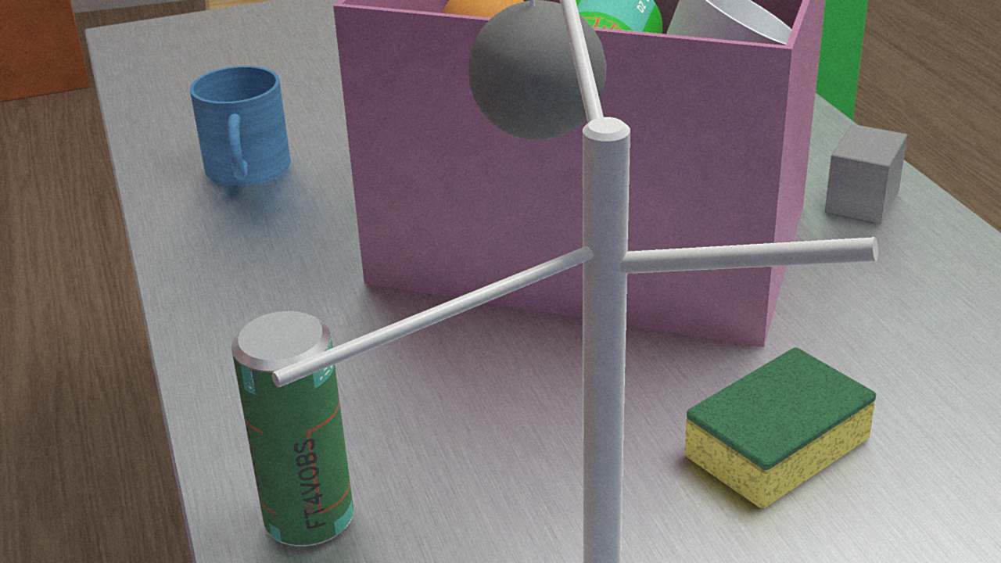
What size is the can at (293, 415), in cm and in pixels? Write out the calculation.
Real size: about 13.9 cm
Opposite edges: (275, 312), (317, 543)
Size in pixels = sqrt((317 - 275)^2 + (543 - 312)^2) = 235 px
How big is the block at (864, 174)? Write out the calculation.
Real size: about 7.5 cm
Opposite edges: (856, 219), (873, 128)
Size in pixels = sqrt((873 - 856)^2 + (219 - 128)^2) = 93 px
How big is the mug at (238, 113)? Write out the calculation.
Real size: about 10.9 cm
Opposite edges: (232, 66), (248, 185)
Size in pixels = sqrt((248 - 232)^2 + (185 - 66)^2) = 120 px
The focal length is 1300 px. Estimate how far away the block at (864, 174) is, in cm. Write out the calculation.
Depth = focal length * real size / size in pixels = 1300 * 7.5 / 93 = 104.8 cm
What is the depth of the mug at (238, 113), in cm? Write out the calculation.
Depth = focal length * real size / size in pixels = 1300 * 10.9 / 120 = 118.1 cm
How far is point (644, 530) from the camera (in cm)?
75.2
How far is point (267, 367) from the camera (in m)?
0.677
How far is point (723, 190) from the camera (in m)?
0.841
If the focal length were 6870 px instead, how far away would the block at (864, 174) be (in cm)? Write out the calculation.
Depth = focal length * real size / size in pixels = 6870 * 7.5 / 93 = 554.0 cm
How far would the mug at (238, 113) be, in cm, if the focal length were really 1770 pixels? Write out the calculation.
Depth = focal length * real size / size in pixels = 1770 * 10.9 / 120 = 160.8 cm
